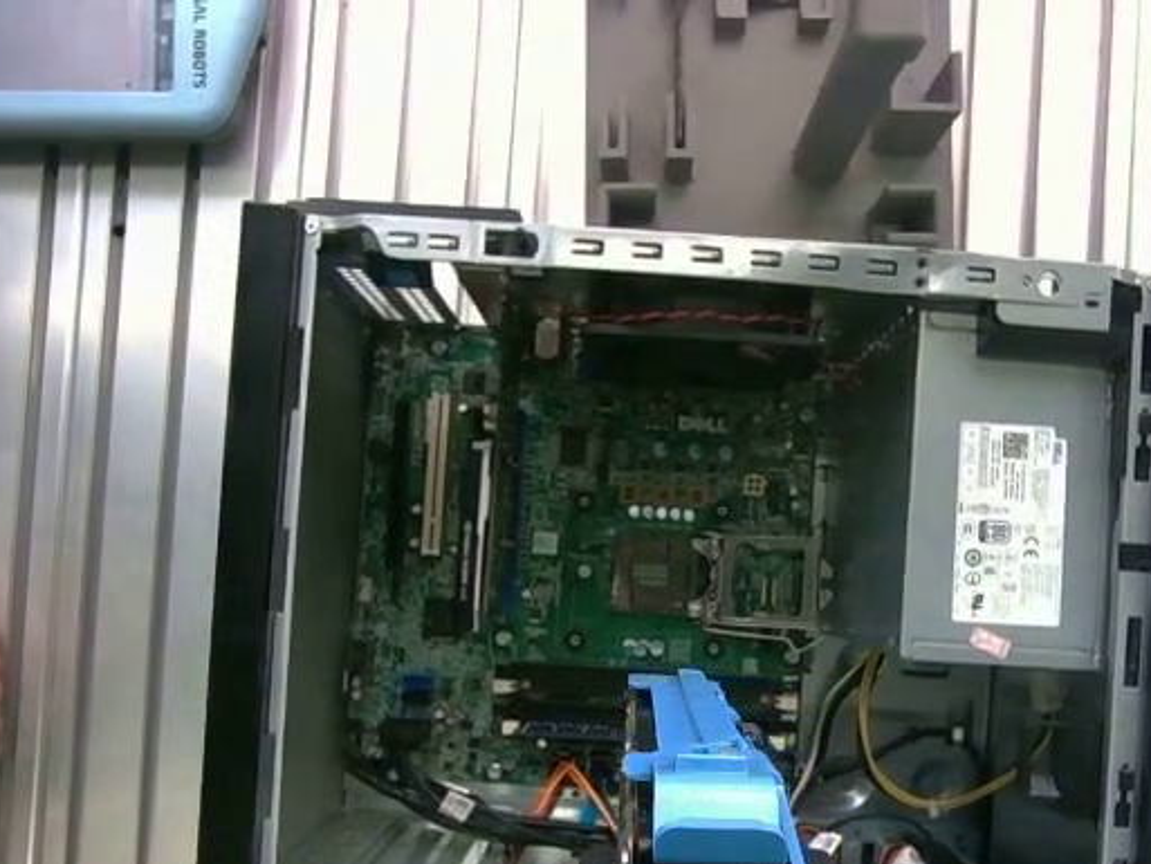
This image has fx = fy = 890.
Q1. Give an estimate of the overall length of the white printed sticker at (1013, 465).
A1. about 0.077m

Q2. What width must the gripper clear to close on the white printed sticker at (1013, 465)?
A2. about 0.042m

